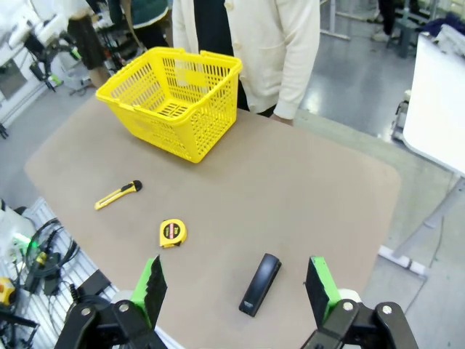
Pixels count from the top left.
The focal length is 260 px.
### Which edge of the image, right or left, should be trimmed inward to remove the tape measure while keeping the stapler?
left

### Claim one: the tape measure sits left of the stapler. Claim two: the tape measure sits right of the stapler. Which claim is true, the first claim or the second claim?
the first claim

